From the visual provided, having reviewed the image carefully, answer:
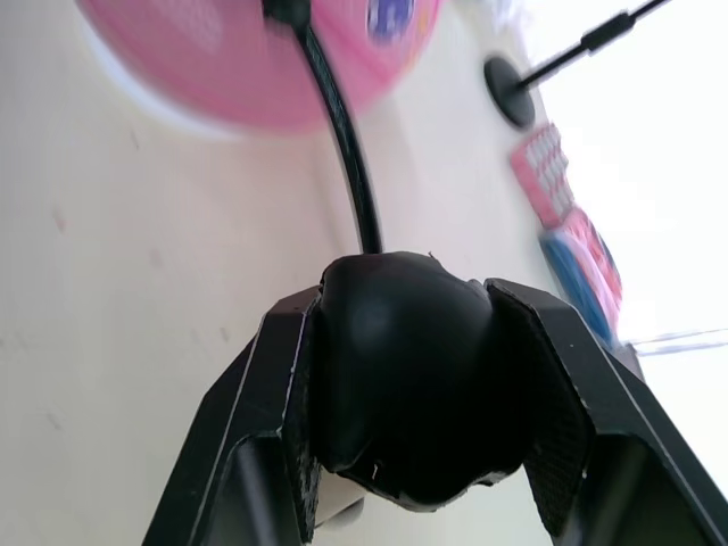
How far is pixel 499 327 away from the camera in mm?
81

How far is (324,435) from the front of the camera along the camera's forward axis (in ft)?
0.23

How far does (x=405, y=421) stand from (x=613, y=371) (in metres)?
0.03

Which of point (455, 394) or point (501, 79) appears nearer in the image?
point (455, 394)

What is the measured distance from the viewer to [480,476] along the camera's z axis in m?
0.07

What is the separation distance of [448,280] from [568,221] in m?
0.51

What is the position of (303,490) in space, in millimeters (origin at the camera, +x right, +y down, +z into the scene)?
(-9, 32, 64)

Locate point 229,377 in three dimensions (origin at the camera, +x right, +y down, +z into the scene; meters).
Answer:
(-0.020, 0.016, 0.065)

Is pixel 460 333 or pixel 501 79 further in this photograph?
pixel 501 79

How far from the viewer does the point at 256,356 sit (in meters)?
0.07

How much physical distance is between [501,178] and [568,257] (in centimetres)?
12.1

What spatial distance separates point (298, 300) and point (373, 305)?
1.6cm

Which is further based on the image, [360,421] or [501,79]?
[501,79]

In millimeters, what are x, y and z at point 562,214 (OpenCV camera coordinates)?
(246, -67, 557)

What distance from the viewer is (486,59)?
1.874 feet

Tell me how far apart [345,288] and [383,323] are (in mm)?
11

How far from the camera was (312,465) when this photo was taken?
71 mm

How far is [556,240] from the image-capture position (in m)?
0.51

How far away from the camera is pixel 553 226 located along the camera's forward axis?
0.53 metres

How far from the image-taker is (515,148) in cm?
55.2
